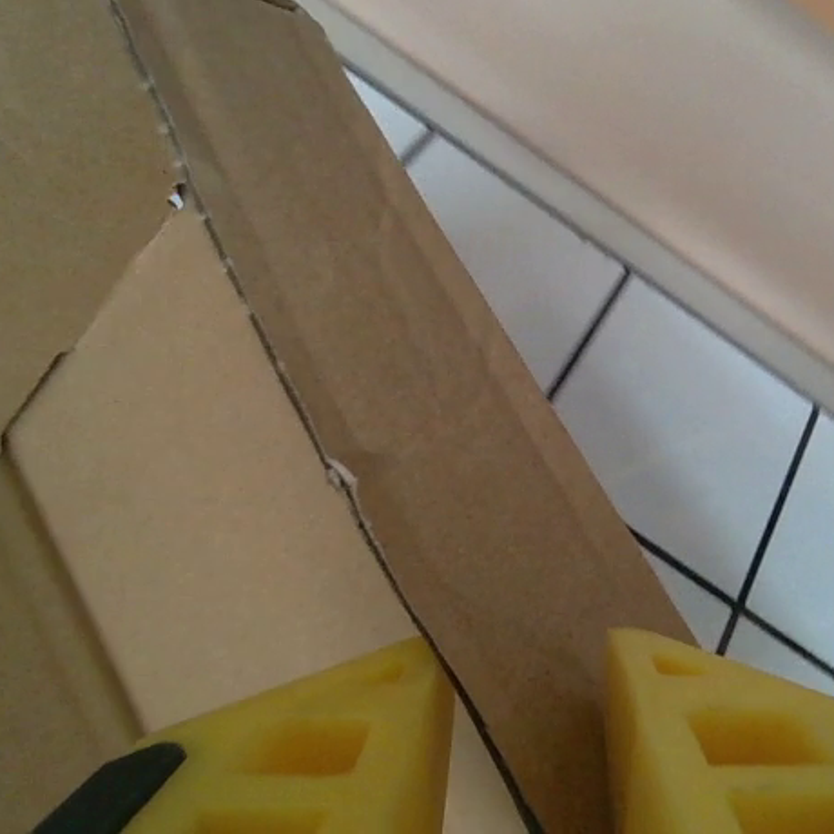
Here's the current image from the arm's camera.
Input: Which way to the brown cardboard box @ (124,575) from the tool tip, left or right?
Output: Left.
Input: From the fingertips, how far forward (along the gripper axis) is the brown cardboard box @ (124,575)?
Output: Around 0.076 metres.
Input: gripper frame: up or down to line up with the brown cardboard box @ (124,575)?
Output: Down.
